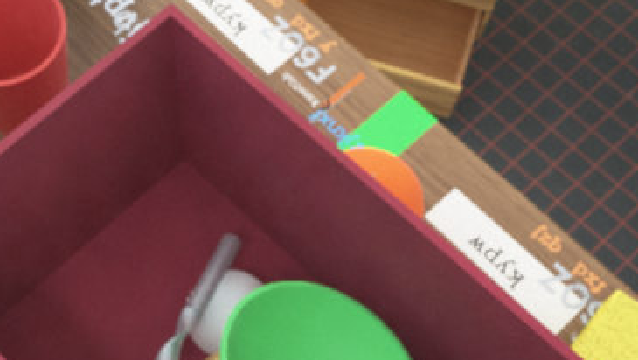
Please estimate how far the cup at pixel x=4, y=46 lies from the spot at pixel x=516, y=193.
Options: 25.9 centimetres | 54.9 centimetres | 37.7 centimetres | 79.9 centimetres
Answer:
37.7 centimetres
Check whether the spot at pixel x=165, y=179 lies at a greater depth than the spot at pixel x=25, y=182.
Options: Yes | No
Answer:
Yes
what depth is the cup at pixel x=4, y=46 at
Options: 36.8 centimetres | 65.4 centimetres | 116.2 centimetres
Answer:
65.4 centimetres
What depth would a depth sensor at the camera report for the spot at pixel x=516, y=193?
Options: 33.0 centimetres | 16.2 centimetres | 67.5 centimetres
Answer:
67.5 centimetres
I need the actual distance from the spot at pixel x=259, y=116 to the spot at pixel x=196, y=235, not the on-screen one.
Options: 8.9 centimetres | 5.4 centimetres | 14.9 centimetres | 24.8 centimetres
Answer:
14.9 centimetres
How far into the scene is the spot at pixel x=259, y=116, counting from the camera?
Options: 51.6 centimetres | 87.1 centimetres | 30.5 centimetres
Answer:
51.6 centimetres
